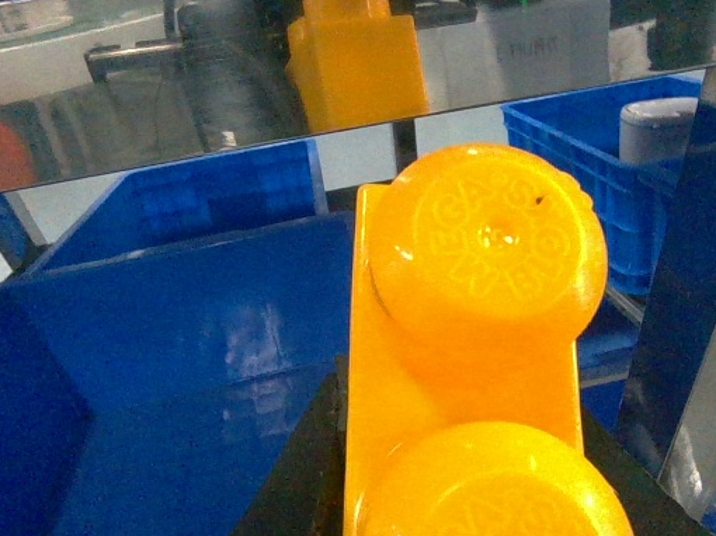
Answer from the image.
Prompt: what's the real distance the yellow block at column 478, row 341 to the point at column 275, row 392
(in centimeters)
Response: 55.9 cm

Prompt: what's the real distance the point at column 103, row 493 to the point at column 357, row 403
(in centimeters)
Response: 54.3 cm

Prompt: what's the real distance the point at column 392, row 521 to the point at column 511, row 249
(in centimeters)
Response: 3.3 cm

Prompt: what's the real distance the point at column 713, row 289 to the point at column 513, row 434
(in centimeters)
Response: 16.3 cm

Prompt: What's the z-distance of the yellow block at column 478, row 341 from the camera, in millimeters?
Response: 63 mm

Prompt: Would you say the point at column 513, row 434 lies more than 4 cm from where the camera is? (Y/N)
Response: Y

